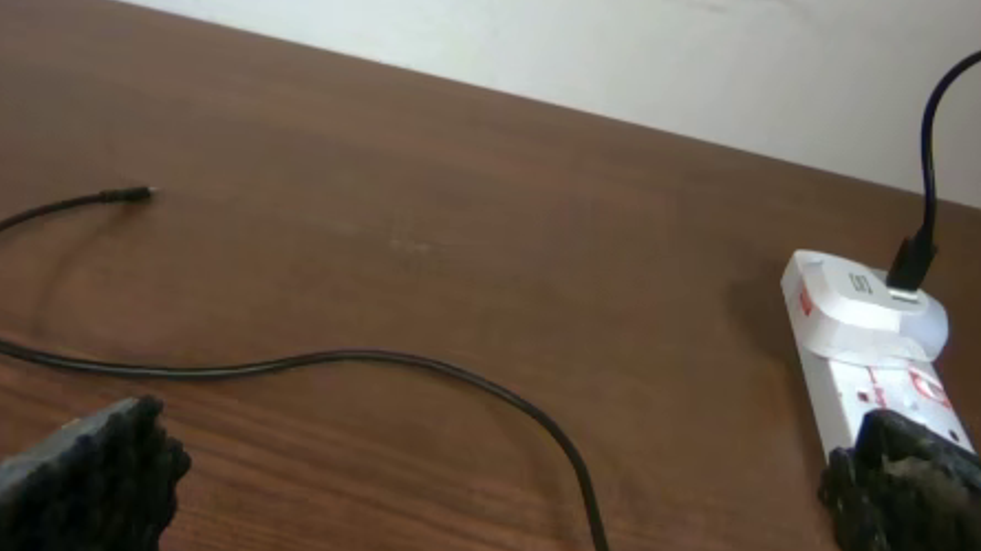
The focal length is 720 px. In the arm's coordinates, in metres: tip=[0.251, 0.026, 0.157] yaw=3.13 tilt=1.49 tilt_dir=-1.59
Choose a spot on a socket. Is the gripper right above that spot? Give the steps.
Socket: at (869, 360)
Going straight down, the gripper lands: below the image
Offset right in the image ≈ 0.201 m
Offset up in the image ≈ 0.197 m
Image right, in the arm's axes = (cos(yaw), sin(yaw)) = (cos(3.13), sin(3.13)) = (-1.000, 0.012)
Image up, in the arm's axes = (-sin(yaw), cos(yaw)) = (-0.012, -1.000)
Move = offset right · image right + offset up · image up = 0.201 · (-1.000, 0.012) + 0.197 · (-0.012, -1.000) = (-0.203, -0.195) m
Goal = tip + move = (0.251, 0.026) + (-0.203, -0.195) = (0.048, -0.169) m
Distance to move = √((-0.203)² + (-0.195)²) = 0.281 m
Lined up (within 0.02 m)? 0.281 ≥ 0.02, so no
